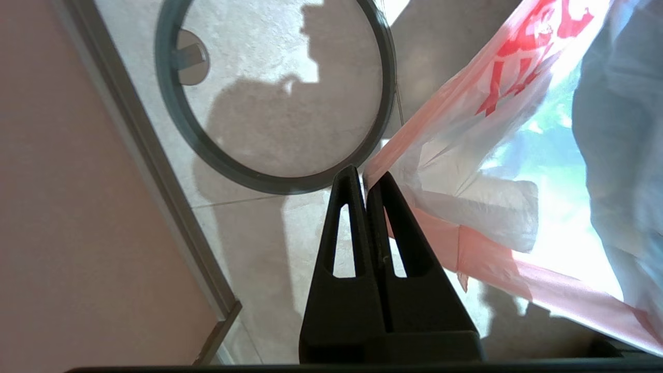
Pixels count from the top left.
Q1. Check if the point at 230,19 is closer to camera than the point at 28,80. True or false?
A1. False

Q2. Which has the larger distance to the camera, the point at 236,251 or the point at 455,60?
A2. point at 236,251

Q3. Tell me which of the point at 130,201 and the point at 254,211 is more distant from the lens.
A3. point at 254,211

